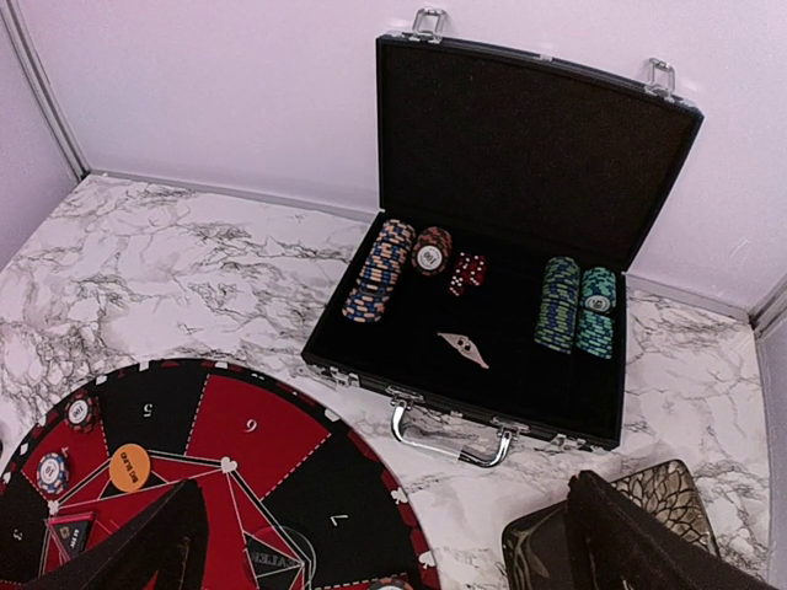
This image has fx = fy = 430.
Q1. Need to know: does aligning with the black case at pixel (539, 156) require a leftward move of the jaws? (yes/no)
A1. No.

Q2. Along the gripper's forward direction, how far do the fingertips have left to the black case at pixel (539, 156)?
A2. I'd say 331 millimeters.

